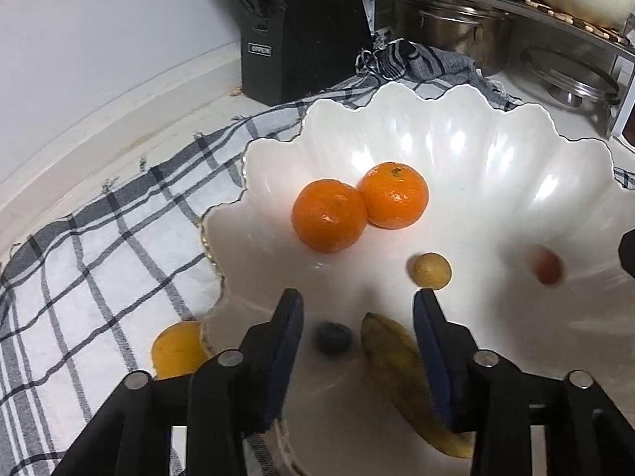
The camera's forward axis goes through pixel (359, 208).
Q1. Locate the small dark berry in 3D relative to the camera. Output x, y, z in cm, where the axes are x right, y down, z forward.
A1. -1.3, 6.5, 16.3

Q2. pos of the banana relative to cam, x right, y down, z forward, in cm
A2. 2.1, 7.4, 13.3

